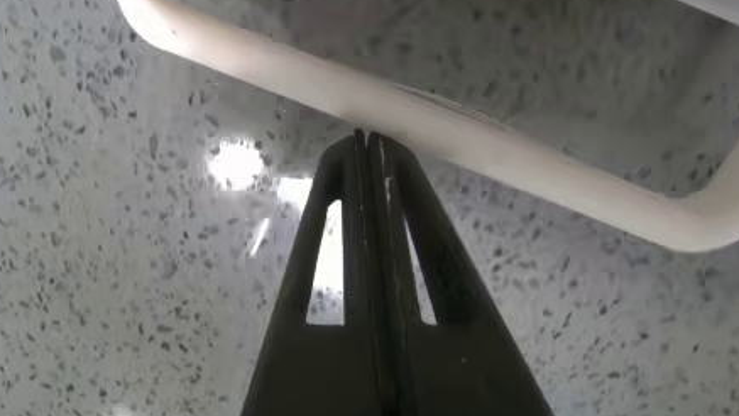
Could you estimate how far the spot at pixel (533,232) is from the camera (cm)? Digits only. 17.4
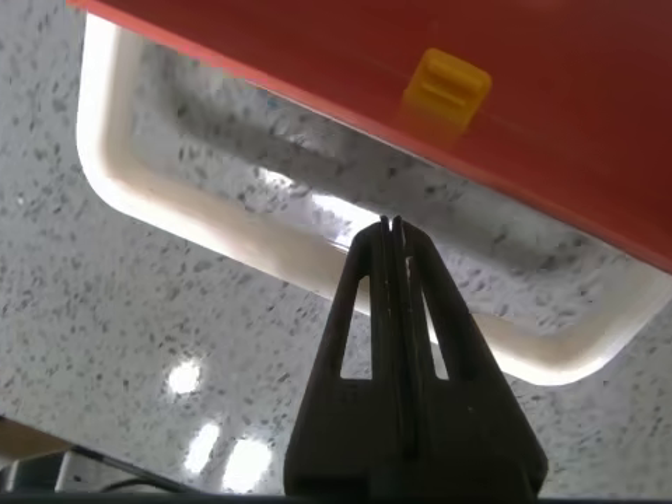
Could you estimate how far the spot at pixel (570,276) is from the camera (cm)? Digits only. 15.4
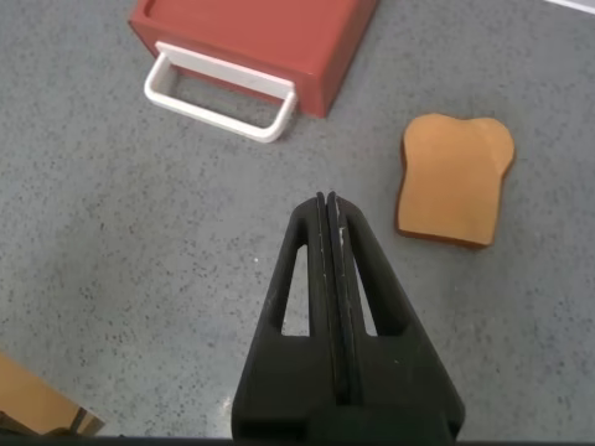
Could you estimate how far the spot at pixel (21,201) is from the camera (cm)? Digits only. 43.5
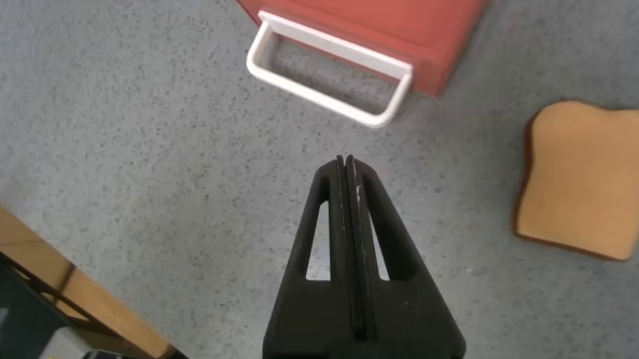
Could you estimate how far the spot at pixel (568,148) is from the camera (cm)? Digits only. 27.5
